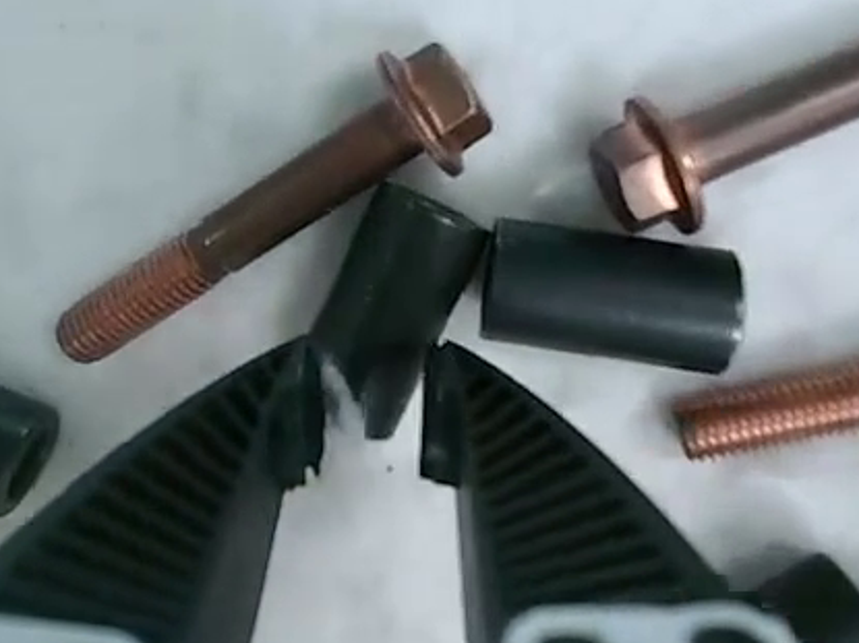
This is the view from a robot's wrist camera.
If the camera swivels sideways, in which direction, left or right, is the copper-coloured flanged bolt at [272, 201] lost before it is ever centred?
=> right
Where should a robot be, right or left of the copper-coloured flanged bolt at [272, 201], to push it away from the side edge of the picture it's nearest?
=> left
